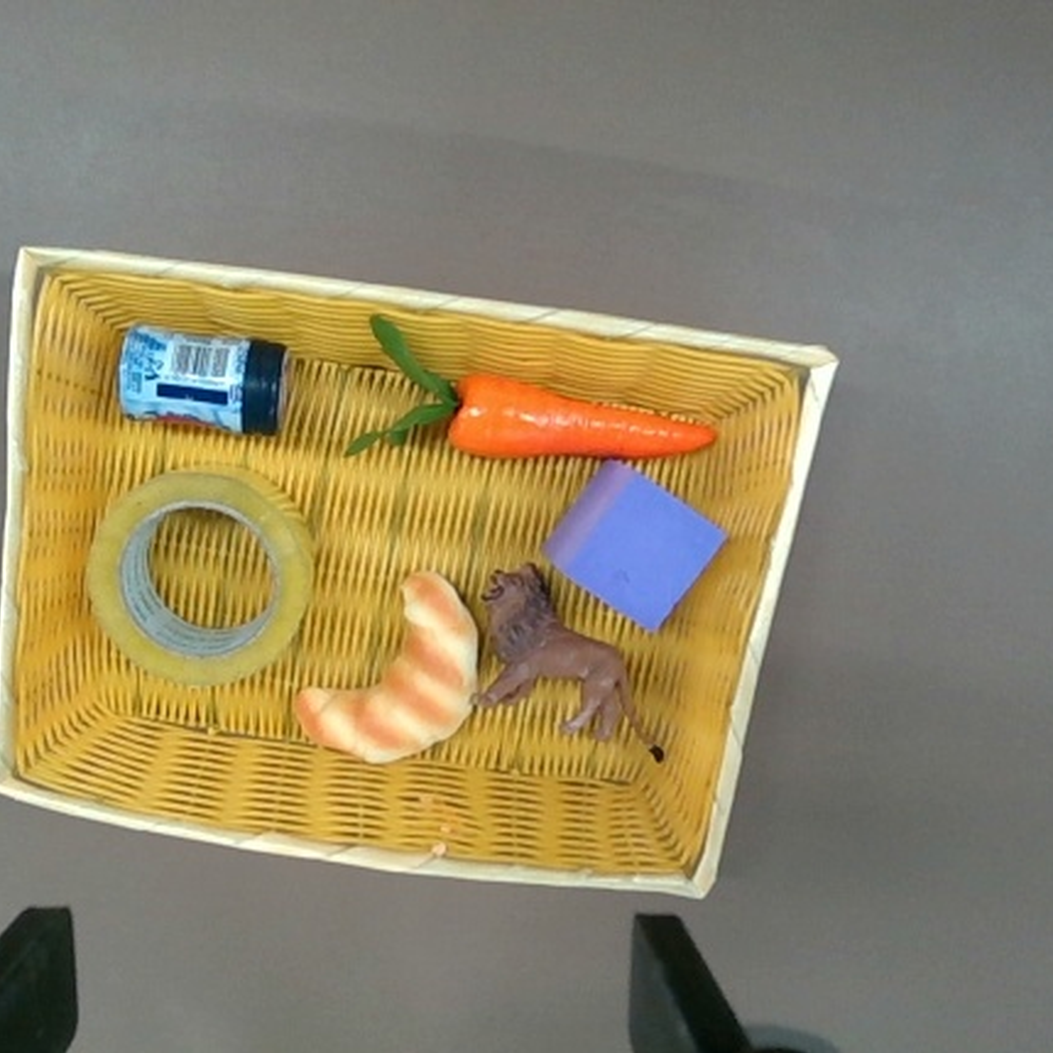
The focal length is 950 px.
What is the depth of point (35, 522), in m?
0.472
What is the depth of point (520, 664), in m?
0.513
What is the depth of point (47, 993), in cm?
13.9
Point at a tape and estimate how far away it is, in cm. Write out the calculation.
Pixel: (192, 655)
Endpoints: (86, 576), (312, 576)
Size in the image = 312 - 86 = 226 px
True size ≈ 11.4 cm
Distance = focal length * true size / size in the image = 950 * 11.4 / 226 = 47.9 cm
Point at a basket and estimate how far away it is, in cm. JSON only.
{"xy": [513, 801], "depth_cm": 54.2}
